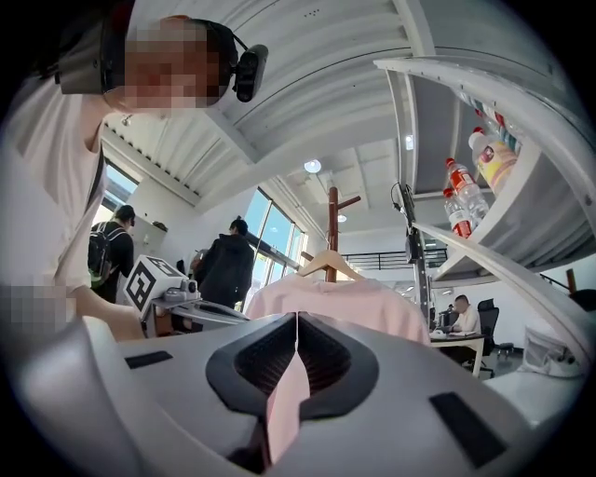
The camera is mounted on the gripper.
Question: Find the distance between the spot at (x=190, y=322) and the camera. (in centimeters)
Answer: 14.0 centimeters

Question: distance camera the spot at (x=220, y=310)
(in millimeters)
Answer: 195 millimeters

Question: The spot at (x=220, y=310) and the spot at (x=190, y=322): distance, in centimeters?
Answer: 5.7 centimeters

